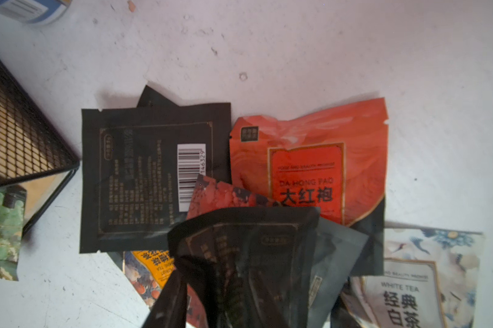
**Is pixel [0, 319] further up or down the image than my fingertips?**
down

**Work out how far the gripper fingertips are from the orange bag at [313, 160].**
around 2.8 inches

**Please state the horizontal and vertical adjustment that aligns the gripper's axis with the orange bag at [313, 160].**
1.8 inches to the right, then 1.7 inches up

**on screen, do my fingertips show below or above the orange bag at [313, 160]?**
below

